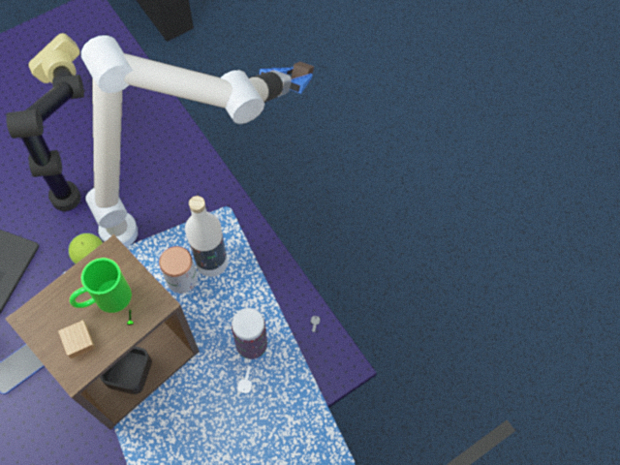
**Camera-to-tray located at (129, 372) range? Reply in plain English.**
I'd say 1.61 meters.

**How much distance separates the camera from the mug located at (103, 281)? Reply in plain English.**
1.38 meters, roughly.

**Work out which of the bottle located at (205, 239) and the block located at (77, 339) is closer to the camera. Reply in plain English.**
Closer: the block

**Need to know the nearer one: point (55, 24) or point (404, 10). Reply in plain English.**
Looks like point (55, 24).

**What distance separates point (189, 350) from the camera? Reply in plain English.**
Estimated at 1.64 meters.

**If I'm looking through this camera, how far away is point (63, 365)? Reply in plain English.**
The depth is 1.32 meters.

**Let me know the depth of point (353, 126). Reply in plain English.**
3.01 meters or so.

